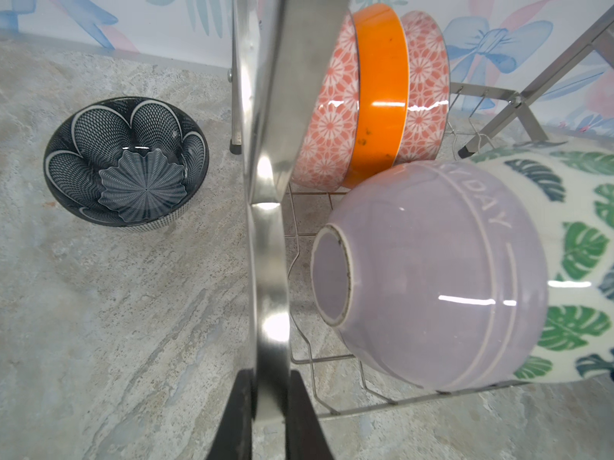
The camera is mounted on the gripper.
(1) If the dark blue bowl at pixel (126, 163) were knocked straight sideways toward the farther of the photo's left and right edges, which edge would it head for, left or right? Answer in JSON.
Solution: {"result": "right"}
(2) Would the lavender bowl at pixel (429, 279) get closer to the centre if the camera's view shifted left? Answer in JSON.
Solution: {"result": "no"}
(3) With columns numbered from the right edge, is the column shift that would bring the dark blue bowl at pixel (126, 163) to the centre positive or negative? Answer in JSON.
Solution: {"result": "negative"}
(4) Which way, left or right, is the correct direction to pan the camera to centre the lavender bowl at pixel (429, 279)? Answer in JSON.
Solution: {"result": "right"}
